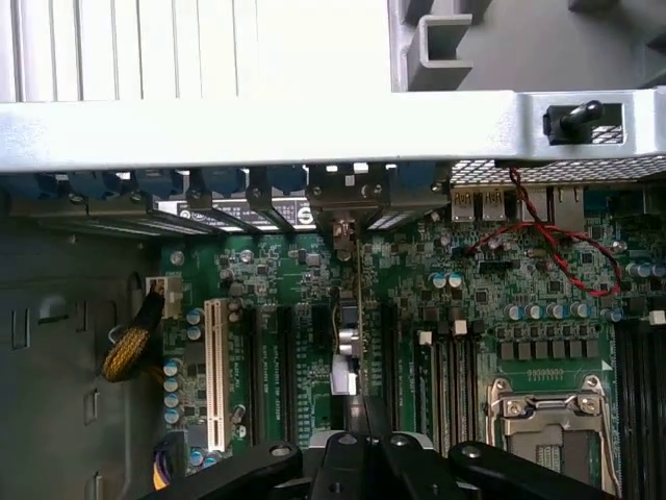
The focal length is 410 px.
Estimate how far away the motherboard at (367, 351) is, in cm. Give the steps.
True span ≈ 27.6 cm
Opposite edges: (163, 351), (617, 351)
Span in pixels = 617 − 163 = 454 px
Depth = focal length × true span ÷ span in pixels = 410 × 27.6 ÷ 454 = 24.9 cm
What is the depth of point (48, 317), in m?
0.158
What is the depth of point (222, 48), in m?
0.270
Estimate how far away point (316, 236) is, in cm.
24.9
